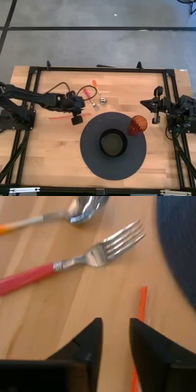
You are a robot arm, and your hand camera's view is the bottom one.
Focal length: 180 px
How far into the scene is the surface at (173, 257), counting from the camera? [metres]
0.188 m
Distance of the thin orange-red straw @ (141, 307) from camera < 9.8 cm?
no
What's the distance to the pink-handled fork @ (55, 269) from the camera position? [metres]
0.199 m
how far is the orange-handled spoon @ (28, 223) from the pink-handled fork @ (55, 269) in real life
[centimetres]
8.0 cm
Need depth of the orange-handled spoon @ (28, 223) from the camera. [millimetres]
225 mm
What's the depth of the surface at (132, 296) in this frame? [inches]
7.2 in
